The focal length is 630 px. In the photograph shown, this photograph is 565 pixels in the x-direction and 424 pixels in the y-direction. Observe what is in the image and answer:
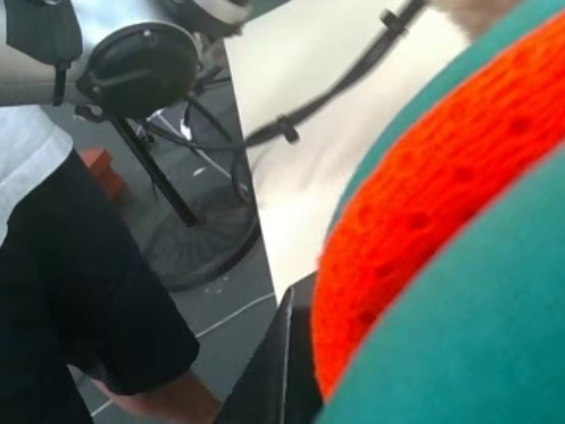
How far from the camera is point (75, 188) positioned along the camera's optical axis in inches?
26.35

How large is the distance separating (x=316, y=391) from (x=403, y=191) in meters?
0.024

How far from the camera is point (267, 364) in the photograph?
2.84 inches

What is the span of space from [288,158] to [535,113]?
38.6 centimetres

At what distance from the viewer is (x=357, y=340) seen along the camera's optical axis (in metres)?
0.063

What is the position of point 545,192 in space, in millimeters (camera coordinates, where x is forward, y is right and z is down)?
(51, 22, -2)

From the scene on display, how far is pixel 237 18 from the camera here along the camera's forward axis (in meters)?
0.342

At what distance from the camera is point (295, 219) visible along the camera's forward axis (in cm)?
37.9

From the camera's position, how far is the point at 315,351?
66 millimetres

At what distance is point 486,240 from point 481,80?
0.049 ft

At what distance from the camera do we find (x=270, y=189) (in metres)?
0.420

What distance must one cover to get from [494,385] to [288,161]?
390 mm

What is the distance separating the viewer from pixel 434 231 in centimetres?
5.8

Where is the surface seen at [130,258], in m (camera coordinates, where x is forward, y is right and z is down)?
(0.750, -0.178, 0.055)

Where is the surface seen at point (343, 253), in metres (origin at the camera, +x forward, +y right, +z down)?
(0.062, 0.006, 0.004)

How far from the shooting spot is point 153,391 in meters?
0.841
